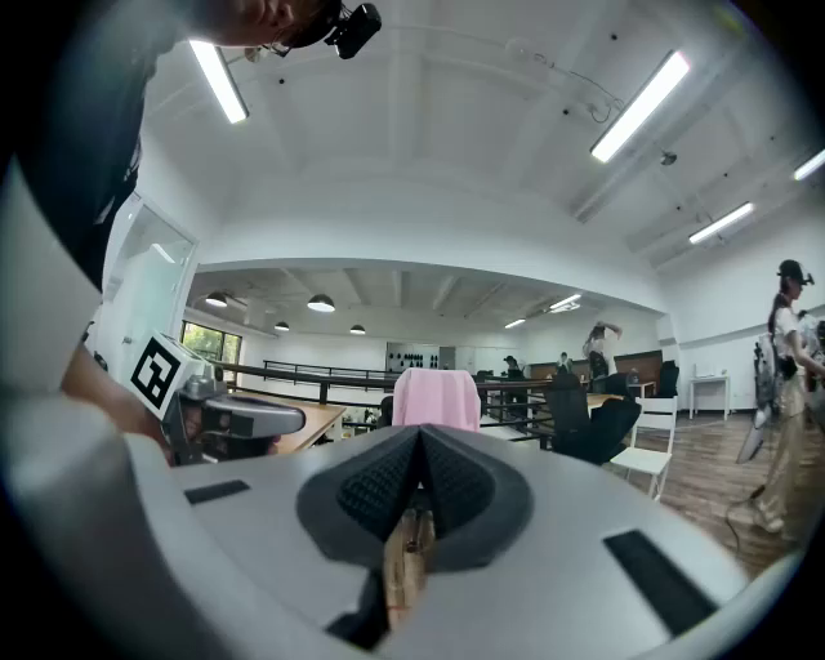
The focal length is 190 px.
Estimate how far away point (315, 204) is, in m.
2.050
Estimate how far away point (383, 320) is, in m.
6.692
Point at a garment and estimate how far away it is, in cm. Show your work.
Position in the image: (437, 398)
Edge pixels: (393, 396), (479, 402)
Size in pixels = √((479 − 393)² + (402 − 396)²) = 86 px
Real size ≈ 40.2 cm
Depth = focal length × real size ÷ size in pixels = 190 × 40.2 ÷ 86 = 88.8 cm
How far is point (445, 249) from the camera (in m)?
2.058
